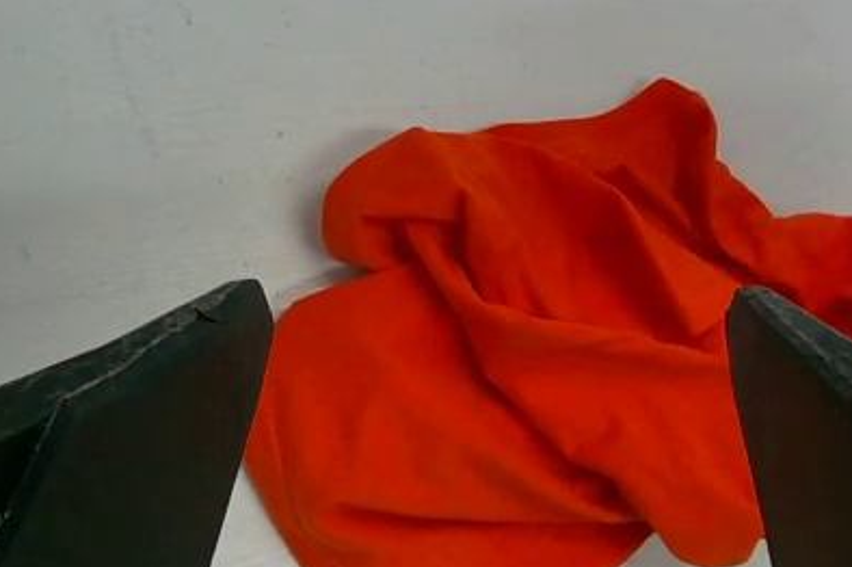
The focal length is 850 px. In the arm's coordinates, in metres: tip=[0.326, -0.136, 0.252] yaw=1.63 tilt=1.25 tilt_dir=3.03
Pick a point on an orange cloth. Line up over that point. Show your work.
Orange cloth: at (494, 407)
Spot straight below the gripper: (252, 408)
Error right in the picture ≈ 0.097 m
Error up in the picture ≈ 0.002 m
Picture right, in the arm's axes = (cos(yaw), sin(yaw)) = (cos(1.63), sin(1.63)) = (-0.059, 0.998)
Picture up, in the arm's axes = (-sin(yaw), cos(yaw)) = (-0.998, -0.059)
Move = error right * picture right + error up * picture up = 0.097 * (-0.059, 0.998) + 0.002 * (-0.998, -0.059) = (-0.008, 0.097) m
Goal = tip + move = (0.326, -0.136) + (-0.008, 0.097) = (0.318, -0.039) m
Distance to move = sqrt((-0.008)^2 + 0.097^2) = 0.097 m
Lined up before the move (within 0.02 m)? 0.097 >= 0.02, so no
